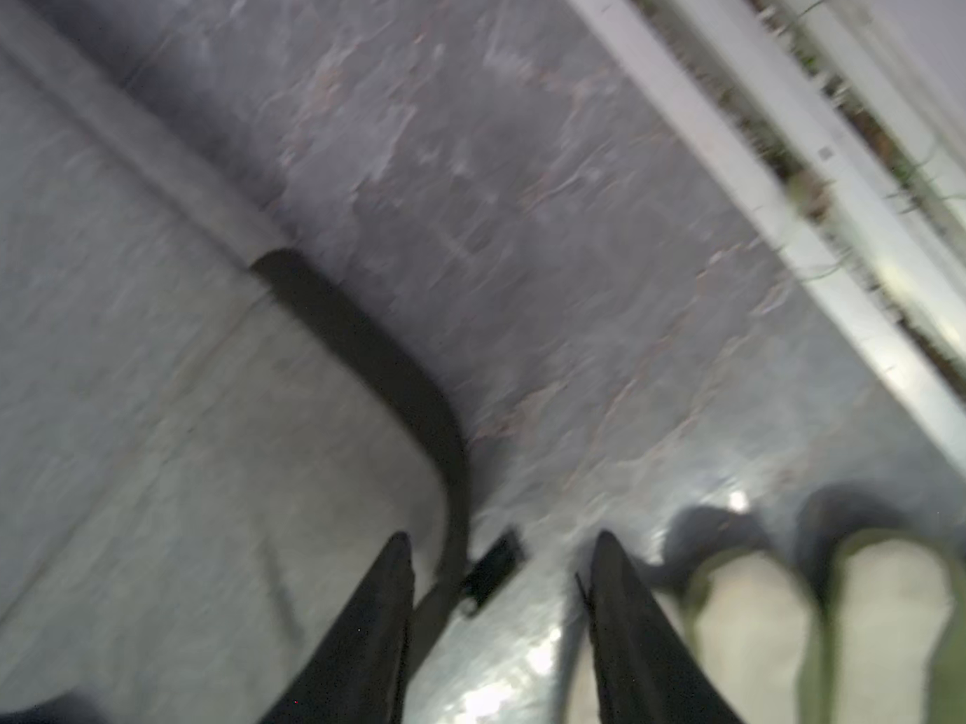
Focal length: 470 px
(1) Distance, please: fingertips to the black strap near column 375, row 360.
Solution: 5.5 centimetres
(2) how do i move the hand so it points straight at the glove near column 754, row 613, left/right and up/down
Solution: Right 6.1 centimetres, down 2.2 centimetres
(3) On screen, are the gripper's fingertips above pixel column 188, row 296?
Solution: No
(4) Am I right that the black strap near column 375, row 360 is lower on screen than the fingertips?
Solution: No
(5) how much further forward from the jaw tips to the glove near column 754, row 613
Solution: 0.6 centimetres
